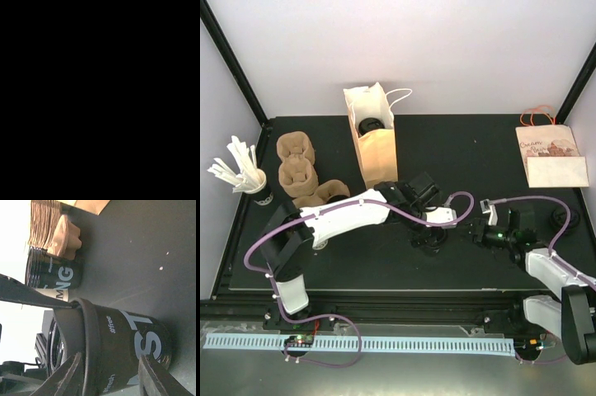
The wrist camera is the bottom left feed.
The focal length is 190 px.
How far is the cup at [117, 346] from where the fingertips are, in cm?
approx. 4.0 centimetres
